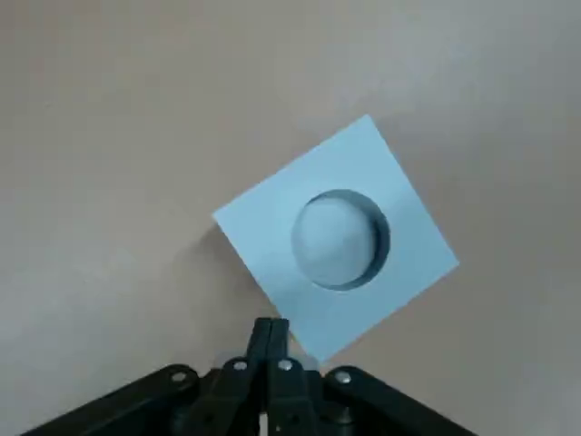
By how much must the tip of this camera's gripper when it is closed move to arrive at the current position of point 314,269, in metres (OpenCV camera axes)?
(0.020, -0.027, 0.025)

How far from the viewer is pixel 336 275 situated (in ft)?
0.604

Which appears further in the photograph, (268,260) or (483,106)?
(483,106)

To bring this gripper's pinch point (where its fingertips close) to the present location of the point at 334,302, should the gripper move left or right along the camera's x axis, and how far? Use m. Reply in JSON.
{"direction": "right", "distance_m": 0.029}

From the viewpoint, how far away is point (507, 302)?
0.270 m

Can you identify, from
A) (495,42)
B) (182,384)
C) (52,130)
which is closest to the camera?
(182,384)

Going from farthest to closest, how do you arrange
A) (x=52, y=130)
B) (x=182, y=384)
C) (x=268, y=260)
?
(x=52, y=130), (x=268, y=260), (x=182, y=384)

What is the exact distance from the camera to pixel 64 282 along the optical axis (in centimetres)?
23.7

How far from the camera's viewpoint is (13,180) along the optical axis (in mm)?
232

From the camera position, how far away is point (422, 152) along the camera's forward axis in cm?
26.0

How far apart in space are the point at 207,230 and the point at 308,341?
113 millimetres

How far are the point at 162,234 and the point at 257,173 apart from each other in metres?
0.078

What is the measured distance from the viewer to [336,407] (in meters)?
0.099

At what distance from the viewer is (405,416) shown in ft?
0.280

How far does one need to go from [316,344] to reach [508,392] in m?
0.200

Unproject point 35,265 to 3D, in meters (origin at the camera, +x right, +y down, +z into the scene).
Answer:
(-0.173, 0.029, 0.235)

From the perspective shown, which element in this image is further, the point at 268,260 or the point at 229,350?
the point at 229,350

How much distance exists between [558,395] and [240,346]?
0.831 ft

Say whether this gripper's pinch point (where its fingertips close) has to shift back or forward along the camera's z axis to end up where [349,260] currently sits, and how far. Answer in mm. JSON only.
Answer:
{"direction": "forward", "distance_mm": 29}

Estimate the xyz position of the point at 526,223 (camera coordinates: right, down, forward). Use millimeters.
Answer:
(180, 1, 269)

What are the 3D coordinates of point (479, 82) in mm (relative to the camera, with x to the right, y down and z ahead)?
(141, -106, 262)

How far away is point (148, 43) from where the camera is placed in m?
0.238

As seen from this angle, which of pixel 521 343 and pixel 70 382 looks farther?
pixel 521 343

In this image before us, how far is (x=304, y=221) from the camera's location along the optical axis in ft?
0.592

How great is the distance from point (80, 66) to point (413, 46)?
233mm

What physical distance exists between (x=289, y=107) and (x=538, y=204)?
20.5cm

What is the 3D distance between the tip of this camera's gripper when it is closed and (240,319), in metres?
0.100
